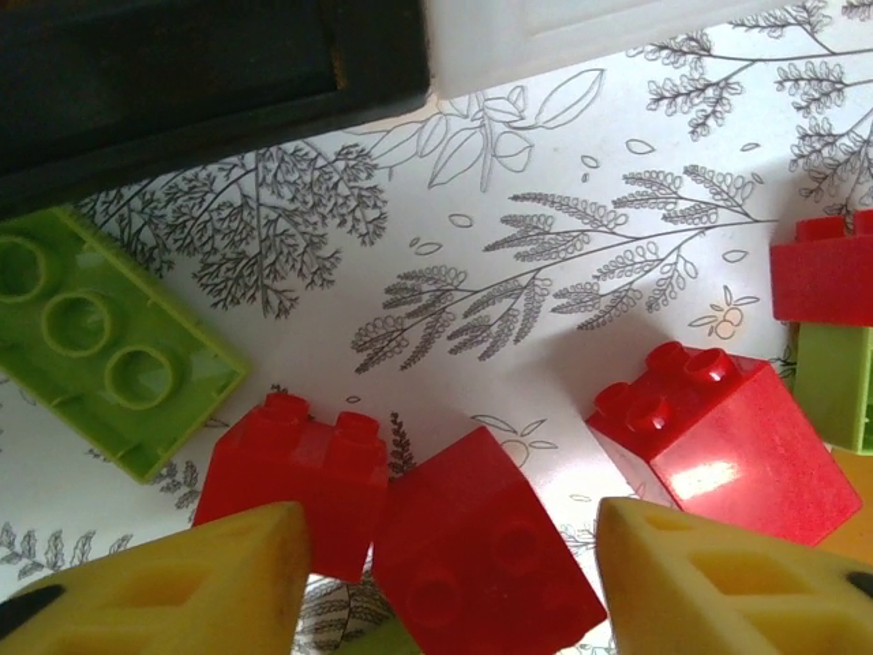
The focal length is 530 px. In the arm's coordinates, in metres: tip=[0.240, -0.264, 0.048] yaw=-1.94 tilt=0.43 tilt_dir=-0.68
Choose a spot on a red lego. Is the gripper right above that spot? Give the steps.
Red lego: pixel (478, 572)
Going straight down, the gripper lands at: (451, 522)
Offset right in the image ≈ 0.003 m
Offset up in the image ≈ -0.006 m
Image right, in the arm's axes = (cos(yaw), sin(yaw)) = (cos(-1.94), sin(-1.94)) = (-0.361, -0.933)
Image up, in the arm's axes = (-sin(yaw), cos(yaw)) = (0.933, -0.361)
Move = offset right * image right + offset up * image up = 0.003 * (-0.361, -0.933) + (-0.006) * (0.933, -0.361) = (-0.007, -0.001) m
Target = tip + move = (0.240, -0.264) + (-0.007, -0.001) = (0.233, -0.265) m
Length of the move = sqrt((-0.007)^2 + (-0.001)^2) = 0.007 m
Lined up (within 0.02 m)? 0.007 < 0.02, so yes
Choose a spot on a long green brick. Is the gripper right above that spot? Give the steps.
Long green brick: pixel (98, 341)
Going straight down, the gripper lands at: (451, 522)
Offset right in the image ≈ -0.069 m
Offset up in the image ≈ 0.032 m
Image right, in the arm's axes = (cos(yaw), sin(yaw)) = (cos(-1.94), sin(-1.94)) = (-0.361, -0.933)
Image up, in the arm's axes = (-sin(yaw), cos(yaw)) = (0.933, -0.361)
Move = offset right * image right + offset up * image up = -0.069 * (-0.361, -0.933) + 0.032 * (0.933, -0.361) = (0.055, 0.053) m
Target = tip + move = (0.240, -0.264) + (0.055, 0.053) = (0.295, -0.211) m
Length of the move = sqrt(0.055^2 + 0.053^2) = 0.076 m
Lined up (within 0.02 m)? 0.076 >= 0.02, so no
